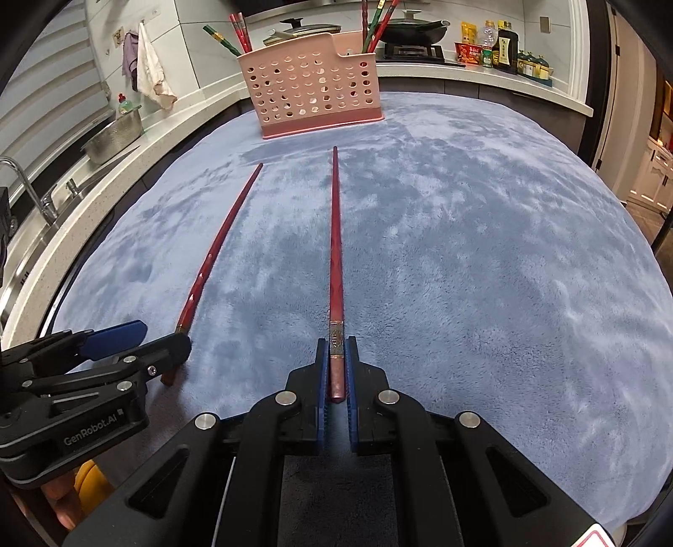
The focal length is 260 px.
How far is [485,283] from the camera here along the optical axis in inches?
5.12

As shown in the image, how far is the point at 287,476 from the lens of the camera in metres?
0.088

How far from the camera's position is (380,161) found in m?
0.227

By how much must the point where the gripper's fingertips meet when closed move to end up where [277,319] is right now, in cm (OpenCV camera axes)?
(-3.4, -1.6, 1.1)

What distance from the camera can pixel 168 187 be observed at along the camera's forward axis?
30.1cm

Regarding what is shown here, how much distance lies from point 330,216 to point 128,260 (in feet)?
0.702

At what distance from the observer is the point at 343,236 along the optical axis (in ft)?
0.566

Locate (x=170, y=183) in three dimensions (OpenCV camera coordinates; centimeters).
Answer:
(-25.2, -15.0, 31.3)

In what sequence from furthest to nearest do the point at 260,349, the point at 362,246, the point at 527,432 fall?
the point at 362,246 → the point at 260,349 → the point at 527,432

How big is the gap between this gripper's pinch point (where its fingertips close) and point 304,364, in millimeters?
19

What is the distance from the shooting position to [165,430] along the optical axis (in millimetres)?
106

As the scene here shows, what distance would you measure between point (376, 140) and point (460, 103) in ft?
0.885

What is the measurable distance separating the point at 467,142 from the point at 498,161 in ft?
0.160

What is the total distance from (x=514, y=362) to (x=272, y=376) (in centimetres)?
11.9

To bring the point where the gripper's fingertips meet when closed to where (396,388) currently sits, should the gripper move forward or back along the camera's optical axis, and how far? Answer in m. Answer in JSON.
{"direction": "back", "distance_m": 0.022}

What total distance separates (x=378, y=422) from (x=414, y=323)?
6.7cm

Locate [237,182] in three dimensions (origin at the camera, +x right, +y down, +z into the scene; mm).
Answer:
(-109, -108, 252)

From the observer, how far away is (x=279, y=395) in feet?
0.244

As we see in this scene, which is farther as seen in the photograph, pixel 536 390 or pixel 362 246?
pixel 362 246

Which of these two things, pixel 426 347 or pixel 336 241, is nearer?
pixel 426 347

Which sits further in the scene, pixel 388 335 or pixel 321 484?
pixel 388 335

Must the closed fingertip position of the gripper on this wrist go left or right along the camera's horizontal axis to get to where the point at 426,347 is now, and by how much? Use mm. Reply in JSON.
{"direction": "right", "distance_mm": 41}

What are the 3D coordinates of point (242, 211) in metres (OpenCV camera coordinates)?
(-0.084, -0.063, 0.214)

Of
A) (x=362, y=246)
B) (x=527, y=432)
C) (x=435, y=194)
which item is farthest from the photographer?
(x=435, y=194)

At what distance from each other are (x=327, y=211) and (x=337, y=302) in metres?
0.086

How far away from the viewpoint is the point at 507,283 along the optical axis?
0.127 meters

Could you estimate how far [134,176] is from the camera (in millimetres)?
357
